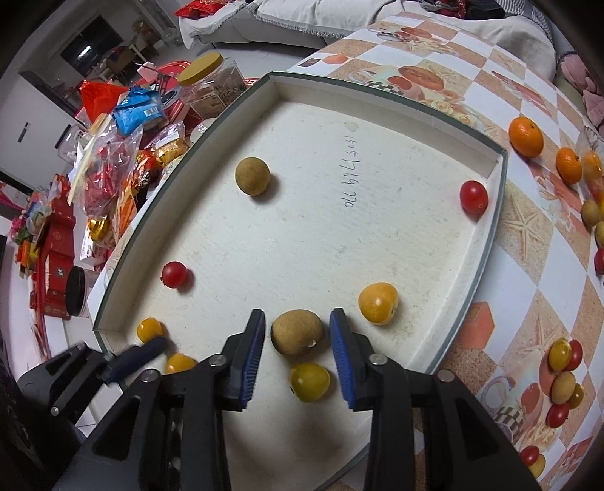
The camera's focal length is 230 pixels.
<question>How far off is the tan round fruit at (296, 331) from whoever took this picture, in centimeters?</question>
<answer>about 10.9 cm</answer>
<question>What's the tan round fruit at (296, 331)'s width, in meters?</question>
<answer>about 0.027 m</answer>
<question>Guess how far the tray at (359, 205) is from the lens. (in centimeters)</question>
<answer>about 14.2 cm</answer>
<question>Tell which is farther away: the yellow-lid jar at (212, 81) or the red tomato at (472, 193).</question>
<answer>the yellow-lid jar</answer>
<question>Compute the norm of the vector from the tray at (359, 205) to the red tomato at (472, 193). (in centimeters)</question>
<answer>about 7.7 cm</answer>
